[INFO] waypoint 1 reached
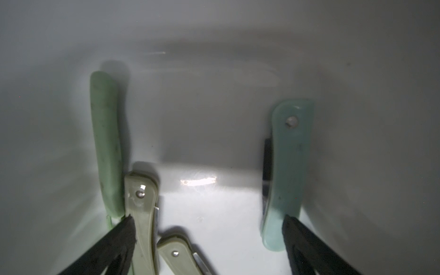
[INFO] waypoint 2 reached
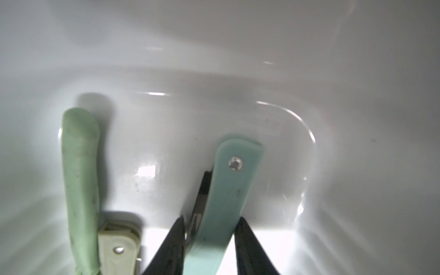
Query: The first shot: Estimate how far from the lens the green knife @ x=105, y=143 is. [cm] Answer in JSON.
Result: {"result_cm": 9.3}
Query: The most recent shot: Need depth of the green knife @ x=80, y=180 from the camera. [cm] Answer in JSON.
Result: {"result_cm": 6.8}
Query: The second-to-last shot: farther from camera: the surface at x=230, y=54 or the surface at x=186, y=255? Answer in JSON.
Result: {"result": "surface at x=186, y=255"}
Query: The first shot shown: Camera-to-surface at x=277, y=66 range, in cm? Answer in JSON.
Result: {"result_cm": 8.8}
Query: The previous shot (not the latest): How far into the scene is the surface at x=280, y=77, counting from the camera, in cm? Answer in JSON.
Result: {"result_cm": 8.9}
